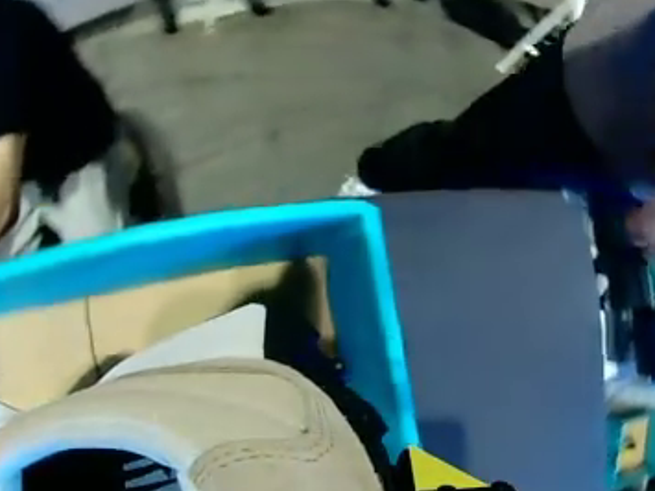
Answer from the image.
The actual distance between the point at [344, 52] and the point at [585, 275] is close to 117.9 centimetres.
The point at [58, 323] and the point at [349, 296] are 25.7 centimetres apart.
The point at [585, 275] lies at roughly 38.4 centimetres from the camera.
The range offset of the point at [214, 202] beyond the point at [358, 364] is 86.5 centimetres.
Measured from the camera, the closer of the point at [122, 233] and the point at [58, 323] is the point at [122, 233].
The range from the camera to the point at [344, 52] is 127.8 centimetres.
The depth of the point at [349, 296] is 25.1 centimetres.
